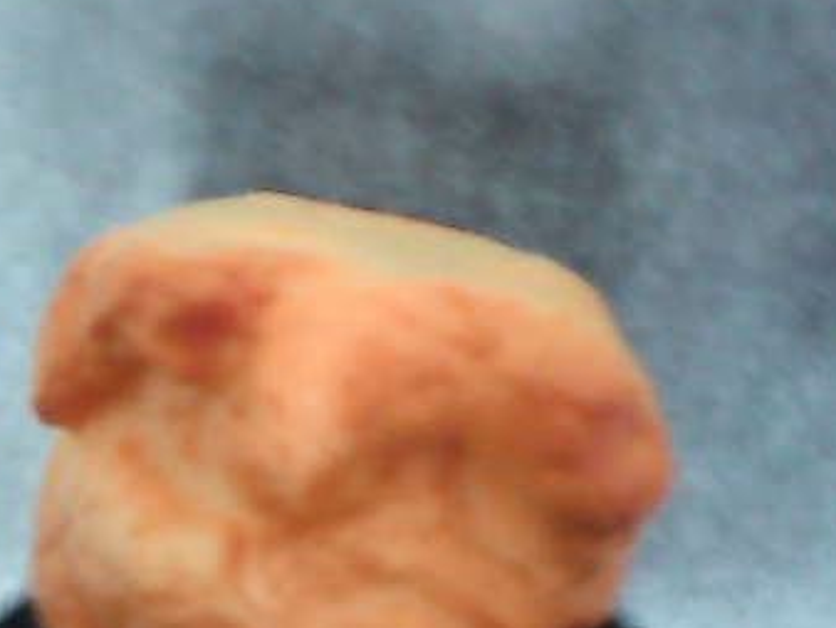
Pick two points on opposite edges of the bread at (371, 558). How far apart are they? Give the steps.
True span ≈ 4.7 cm
Endpoints: (35, 554), (624, 562)
Span in the image = √((624 - 35)² + (562 - 554)²) = 589 px
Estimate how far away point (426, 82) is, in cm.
11.4
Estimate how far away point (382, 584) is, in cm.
7.9
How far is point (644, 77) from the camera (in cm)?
10.9
